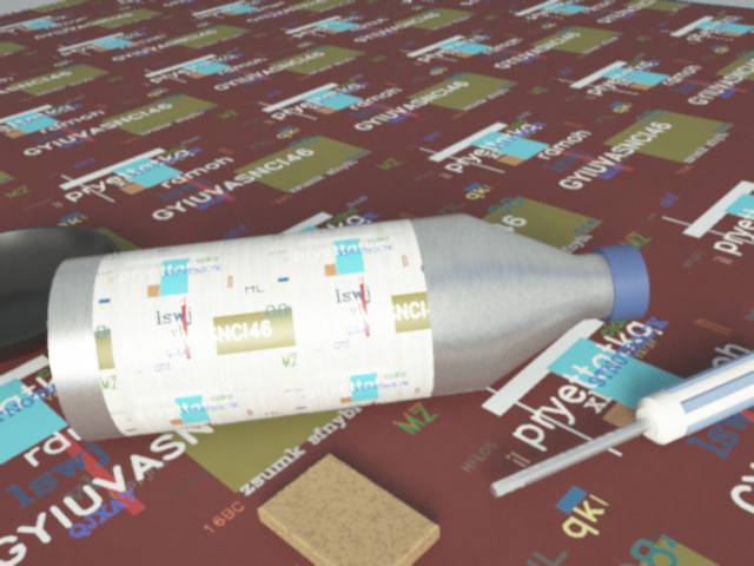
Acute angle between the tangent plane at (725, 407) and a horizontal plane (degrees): 68°
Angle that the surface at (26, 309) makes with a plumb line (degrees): 90°
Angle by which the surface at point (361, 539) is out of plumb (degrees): 90°
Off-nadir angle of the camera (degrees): 58°
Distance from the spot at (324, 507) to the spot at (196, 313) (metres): 0.08 m
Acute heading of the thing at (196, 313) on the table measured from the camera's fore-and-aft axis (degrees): 86°
